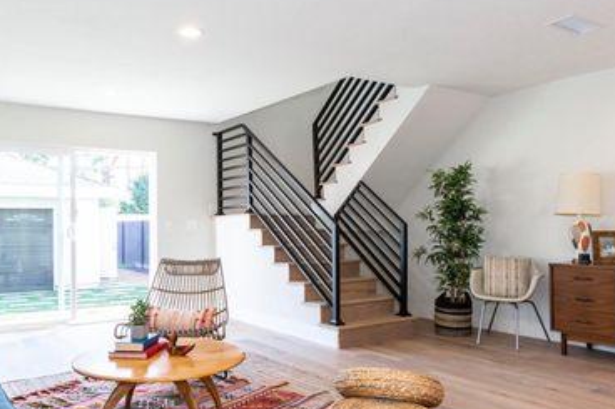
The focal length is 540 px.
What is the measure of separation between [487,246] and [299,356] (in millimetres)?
2478

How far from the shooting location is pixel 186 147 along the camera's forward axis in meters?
7.09

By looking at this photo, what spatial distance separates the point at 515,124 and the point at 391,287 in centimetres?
220

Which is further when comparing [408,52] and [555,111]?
[555,111]

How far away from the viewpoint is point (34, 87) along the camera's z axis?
16.9ft

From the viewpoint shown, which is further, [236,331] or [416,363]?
[236,331]

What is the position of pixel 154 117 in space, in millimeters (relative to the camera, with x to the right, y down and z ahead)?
(-1936, -1091, 6781)

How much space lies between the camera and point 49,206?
6079 millimetres

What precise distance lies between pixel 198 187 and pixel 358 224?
7.17ft

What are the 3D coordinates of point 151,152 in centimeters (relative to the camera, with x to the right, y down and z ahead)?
(-199, -65, 681)

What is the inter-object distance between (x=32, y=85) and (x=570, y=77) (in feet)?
16.6

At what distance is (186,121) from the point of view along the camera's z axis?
705 centimetres

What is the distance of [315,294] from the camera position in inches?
221

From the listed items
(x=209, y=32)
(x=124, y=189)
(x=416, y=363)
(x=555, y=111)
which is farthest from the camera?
(x=124, y=189)

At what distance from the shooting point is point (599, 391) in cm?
382

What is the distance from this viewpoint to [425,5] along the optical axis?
3427mm

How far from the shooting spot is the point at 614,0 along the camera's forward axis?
11.3ft

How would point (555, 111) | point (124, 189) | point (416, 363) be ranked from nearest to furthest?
point (416, 363), point (555, 111), point (124, 189)

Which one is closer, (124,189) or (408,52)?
(408,52)

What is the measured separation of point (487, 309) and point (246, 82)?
135 inches

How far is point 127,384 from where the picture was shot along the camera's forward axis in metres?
2.68

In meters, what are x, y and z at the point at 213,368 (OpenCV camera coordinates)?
(-0.50, 0.87, 2.81)

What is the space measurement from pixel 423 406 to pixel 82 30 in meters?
3.23
